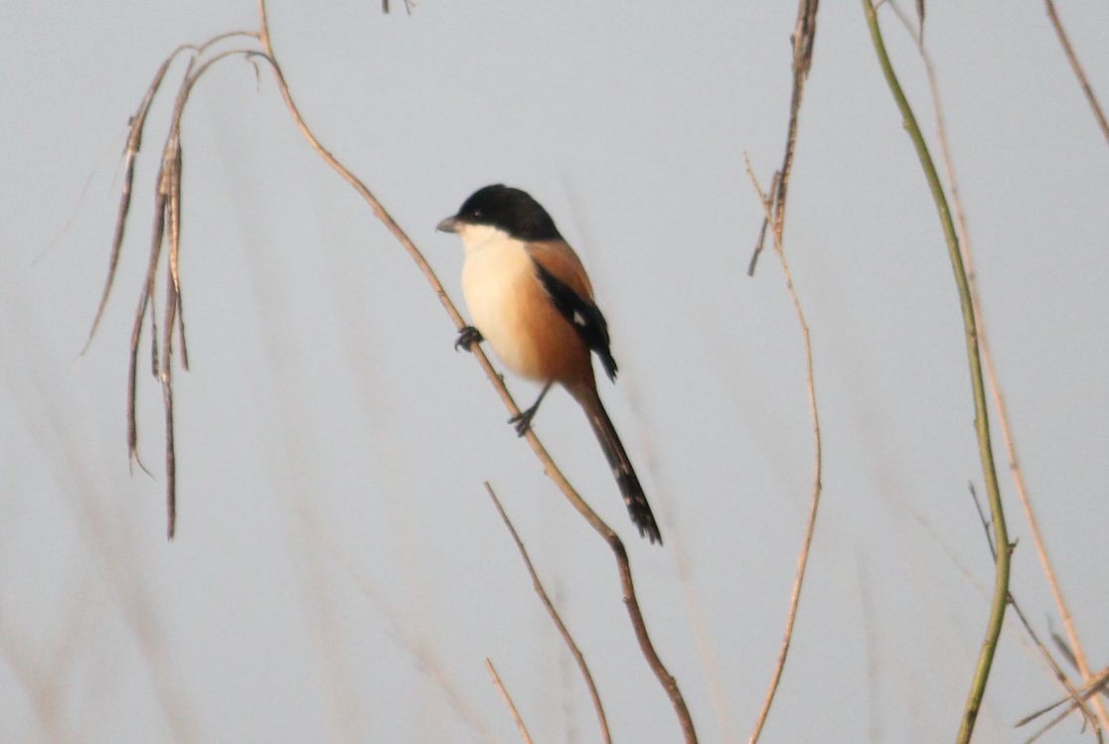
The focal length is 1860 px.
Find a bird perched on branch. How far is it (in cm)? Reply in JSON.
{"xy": [541, 317], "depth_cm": 107.9}
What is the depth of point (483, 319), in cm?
107.4
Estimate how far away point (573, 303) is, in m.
1.091
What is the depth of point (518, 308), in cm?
107.4
